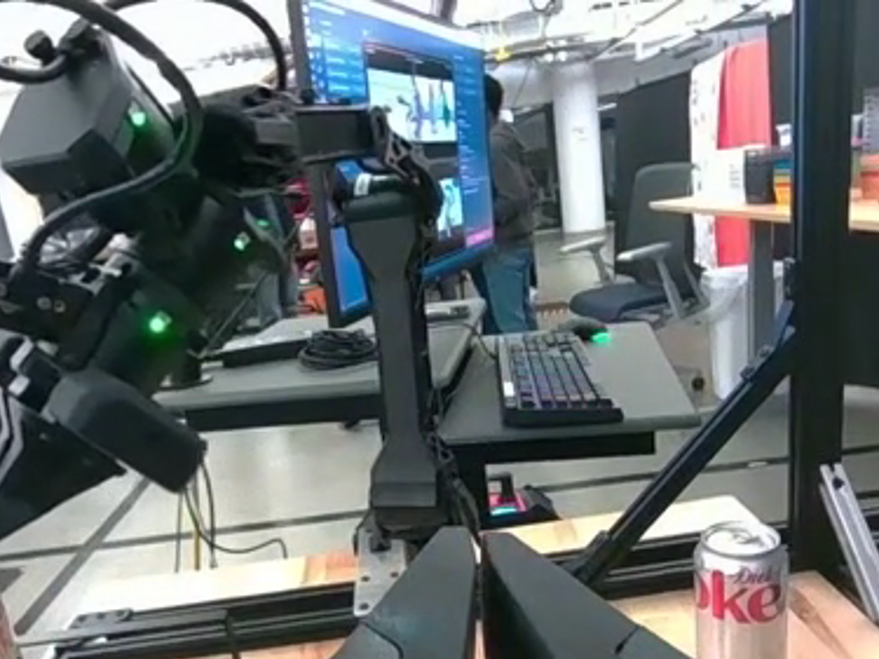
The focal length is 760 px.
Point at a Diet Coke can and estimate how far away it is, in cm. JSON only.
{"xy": [741, 554], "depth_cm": 54.9}
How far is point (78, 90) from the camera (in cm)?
31.3
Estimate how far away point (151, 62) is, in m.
0.339
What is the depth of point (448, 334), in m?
1.331
